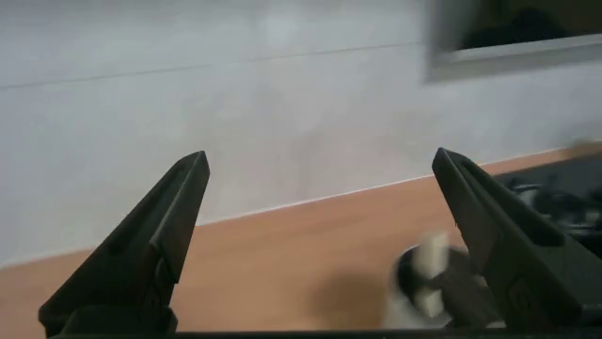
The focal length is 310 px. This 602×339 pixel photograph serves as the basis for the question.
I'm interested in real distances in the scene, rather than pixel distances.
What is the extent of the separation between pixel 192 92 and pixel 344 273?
1.644ft

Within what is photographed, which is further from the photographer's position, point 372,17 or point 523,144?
point 523,144

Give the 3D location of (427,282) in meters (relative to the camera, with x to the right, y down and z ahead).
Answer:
(0.153, 0.134, 0.368)

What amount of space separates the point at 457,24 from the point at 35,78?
929mm

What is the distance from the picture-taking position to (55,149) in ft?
2.09

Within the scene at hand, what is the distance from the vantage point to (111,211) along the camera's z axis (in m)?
0.74

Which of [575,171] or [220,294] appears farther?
[575,171]

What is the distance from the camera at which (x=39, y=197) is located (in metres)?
0.67

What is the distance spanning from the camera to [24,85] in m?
0.57

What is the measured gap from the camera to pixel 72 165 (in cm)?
66.2

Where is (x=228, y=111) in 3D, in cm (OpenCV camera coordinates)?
(-16.6, -13.8, 70.3)

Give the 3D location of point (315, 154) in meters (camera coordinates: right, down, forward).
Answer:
(0.040, -0.046, 0.829)

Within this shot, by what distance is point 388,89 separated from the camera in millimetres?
798

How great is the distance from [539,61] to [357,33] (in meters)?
0.62

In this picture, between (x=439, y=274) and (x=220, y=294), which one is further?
(x=220, y=294)

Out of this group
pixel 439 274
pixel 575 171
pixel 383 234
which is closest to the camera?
pixel 439 274

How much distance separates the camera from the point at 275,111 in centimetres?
73.6

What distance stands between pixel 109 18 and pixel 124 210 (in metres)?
0.42

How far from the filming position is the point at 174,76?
637mm

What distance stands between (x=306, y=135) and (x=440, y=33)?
42.2 centimetres

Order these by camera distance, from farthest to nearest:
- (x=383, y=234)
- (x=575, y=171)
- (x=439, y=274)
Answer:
(x=575, y=171) > (x=383, y=234) > (x=439, y=274)

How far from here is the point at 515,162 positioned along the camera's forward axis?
1047 millimetres

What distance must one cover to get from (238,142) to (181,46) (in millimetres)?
241
